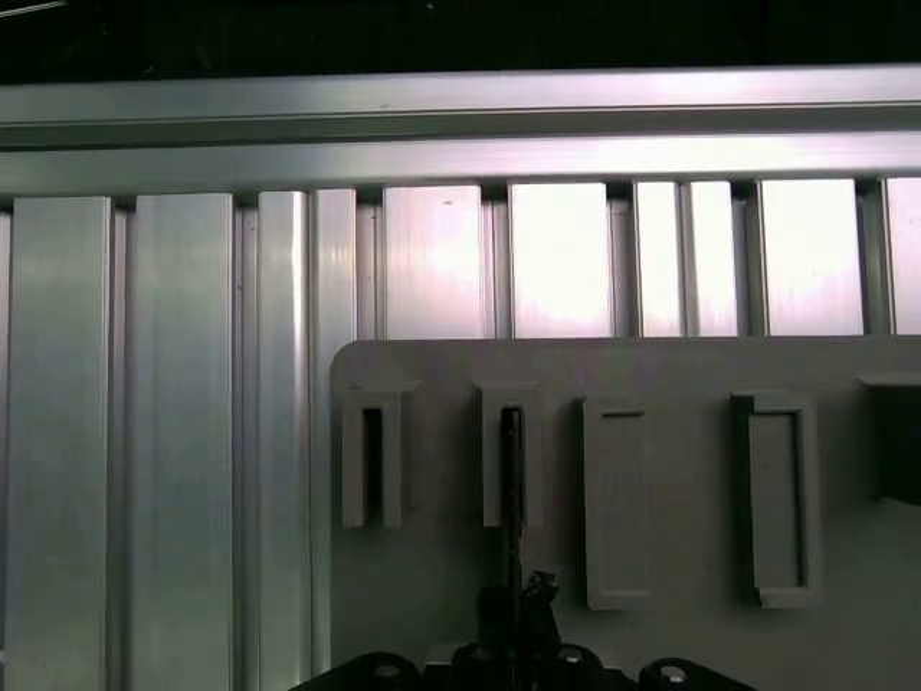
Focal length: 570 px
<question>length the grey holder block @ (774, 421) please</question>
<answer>Around 0.06 metres</answer>
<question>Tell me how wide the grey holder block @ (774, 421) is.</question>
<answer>Around 0.02 metres</answer>
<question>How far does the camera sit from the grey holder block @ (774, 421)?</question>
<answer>Around 0.16 metres</answer>
